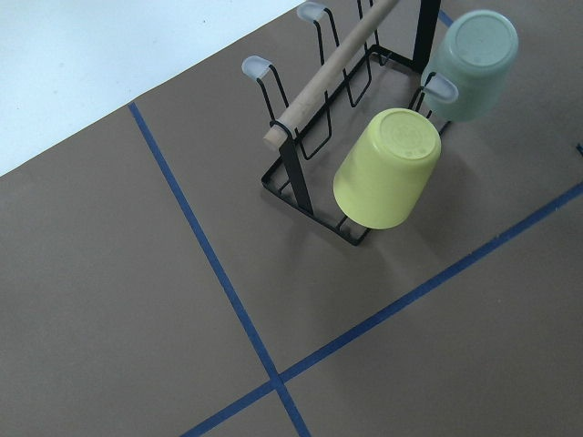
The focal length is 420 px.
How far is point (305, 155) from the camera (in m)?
0.490
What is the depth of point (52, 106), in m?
0.721
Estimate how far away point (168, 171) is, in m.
0.518
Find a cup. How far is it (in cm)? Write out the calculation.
Pixel: (381, 177)
Endpoints: (356, 221), (419, 115)
Size in pixels = √((419 - 356)² + (221 - 115)²) = 123 px
Actual size ≈ 10.1 cm
Distance from the camera = focal length × actual size / size in pixels = 420 × 10.1 / 123 = 34.5 cm
